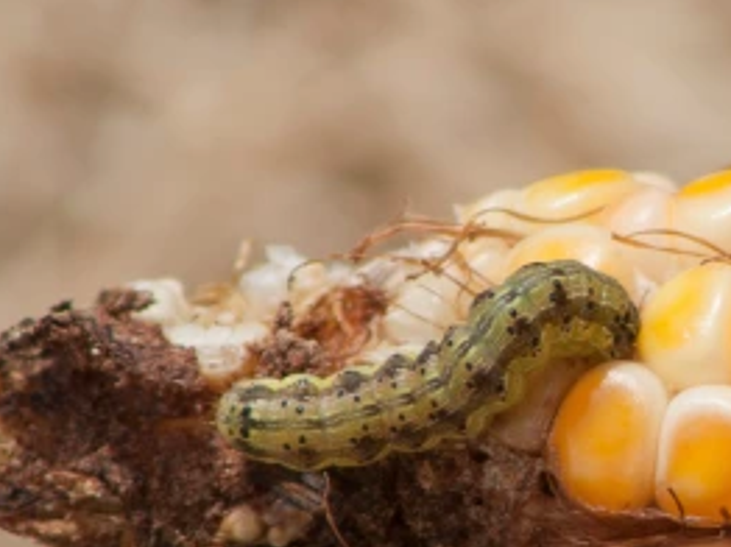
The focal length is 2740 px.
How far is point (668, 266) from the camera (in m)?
0.157
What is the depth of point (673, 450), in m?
0.150
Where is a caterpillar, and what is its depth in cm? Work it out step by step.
Location: (436, 375)
Endpoints: (235, 447), (631, 302)
Size in the image = sqrt((631 - 235)**2 + (447 - 302)**2) = 422 px
True size ~ 2.3 cm
Distance = focal length * true size / size in the image = 2740 * 2.3 / 422 = 14.9 cm
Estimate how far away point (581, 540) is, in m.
0.153
